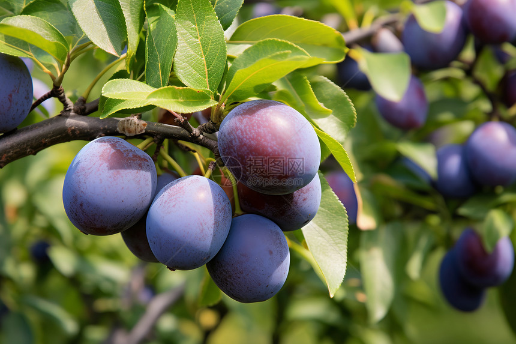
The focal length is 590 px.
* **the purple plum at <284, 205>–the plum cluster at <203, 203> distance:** 4.1 cm
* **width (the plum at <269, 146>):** 4.7 cm
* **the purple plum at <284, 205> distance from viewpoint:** 28.5 cm
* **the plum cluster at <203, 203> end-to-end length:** 11.7 cm
